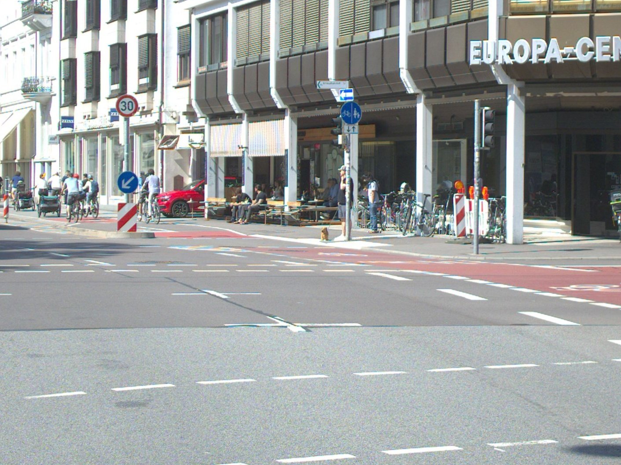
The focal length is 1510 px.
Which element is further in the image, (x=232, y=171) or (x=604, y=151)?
(x=232, y=171)

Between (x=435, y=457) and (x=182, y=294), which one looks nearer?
(x=435, y=457)

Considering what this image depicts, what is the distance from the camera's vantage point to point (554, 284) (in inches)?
856

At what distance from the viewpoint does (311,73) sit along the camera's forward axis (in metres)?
45.7

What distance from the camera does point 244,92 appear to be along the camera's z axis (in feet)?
169

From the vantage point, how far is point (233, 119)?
54098 mm

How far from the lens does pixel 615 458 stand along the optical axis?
8.83 meters

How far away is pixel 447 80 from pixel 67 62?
4219 centimetres

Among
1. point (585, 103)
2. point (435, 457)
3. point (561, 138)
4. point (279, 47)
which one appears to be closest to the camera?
point (435, 457)

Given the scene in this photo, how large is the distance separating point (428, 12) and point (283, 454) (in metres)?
31.2

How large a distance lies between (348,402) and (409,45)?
96.0 feet

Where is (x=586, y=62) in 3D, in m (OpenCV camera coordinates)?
(6.24, -3.82, 34.07)

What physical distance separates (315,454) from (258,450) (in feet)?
1.12

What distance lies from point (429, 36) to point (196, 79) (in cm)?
2039

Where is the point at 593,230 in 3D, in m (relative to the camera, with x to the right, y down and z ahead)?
(7.19, -0.07, 38.35)

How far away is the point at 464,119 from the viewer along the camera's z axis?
43.7m

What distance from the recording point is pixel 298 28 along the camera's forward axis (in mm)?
47251

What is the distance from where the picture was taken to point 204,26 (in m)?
55.0

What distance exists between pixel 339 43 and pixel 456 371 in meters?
31.7

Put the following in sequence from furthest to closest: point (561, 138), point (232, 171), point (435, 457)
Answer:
point (232, 171) → point (561, 138) → point (435, 457)

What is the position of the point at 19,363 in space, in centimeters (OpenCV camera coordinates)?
(-244, 109, 1264)

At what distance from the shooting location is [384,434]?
947 cm

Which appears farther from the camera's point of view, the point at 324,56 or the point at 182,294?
the point at 324,56
